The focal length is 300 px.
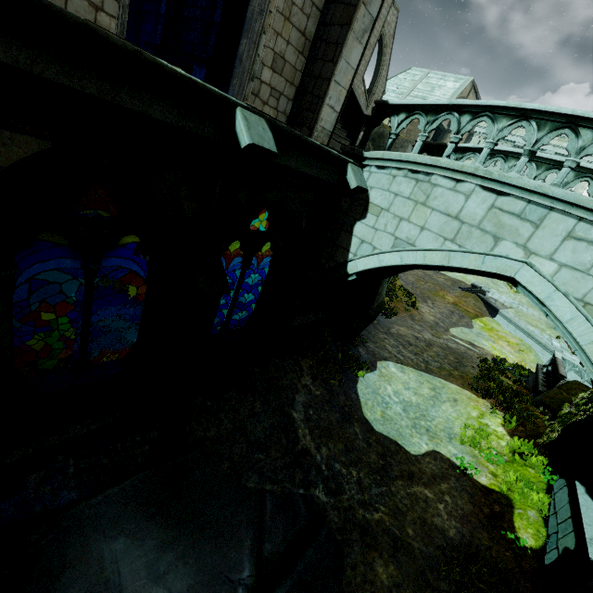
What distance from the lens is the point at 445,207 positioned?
622 centimetres

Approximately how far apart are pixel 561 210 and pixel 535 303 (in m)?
1.67

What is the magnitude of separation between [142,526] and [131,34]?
17.7 metres

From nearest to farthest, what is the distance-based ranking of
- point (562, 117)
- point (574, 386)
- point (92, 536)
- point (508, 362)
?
1. point (92, 536)
2. point (562, 117)
3. point (574, 386)
4. point (508, 362)

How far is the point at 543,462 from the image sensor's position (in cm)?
841

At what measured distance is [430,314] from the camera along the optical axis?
63.7 ft

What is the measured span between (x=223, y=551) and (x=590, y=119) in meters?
9.50

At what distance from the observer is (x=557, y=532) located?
21.4 feet

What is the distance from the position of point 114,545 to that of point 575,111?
1024 cm

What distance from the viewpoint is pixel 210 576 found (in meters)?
4.74

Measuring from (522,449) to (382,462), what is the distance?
14.7 ft

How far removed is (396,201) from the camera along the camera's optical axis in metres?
6.84

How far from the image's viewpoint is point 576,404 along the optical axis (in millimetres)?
8625

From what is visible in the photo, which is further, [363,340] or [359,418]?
[363,340]

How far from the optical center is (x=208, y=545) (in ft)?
16.7

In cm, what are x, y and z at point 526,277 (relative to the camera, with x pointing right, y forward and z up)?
(427, 550, 35)

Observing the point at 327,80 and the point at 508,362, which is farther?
the point at 508,362

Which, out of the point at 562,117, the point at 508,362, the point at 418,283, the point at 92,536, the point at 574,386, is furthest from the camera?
the point at 418,283

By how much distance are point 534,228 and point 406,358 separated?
8.28 meters

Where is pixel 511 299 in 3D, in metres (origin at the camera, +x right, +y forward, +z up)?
(21.25, 29.25, -0.32)

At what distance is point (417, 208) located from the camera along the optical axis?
6.57 meters

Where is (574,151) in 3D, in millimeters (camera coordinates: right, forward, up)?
(4782, 5109, 2499)

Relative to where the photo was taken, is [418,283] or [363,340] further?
[418,283]
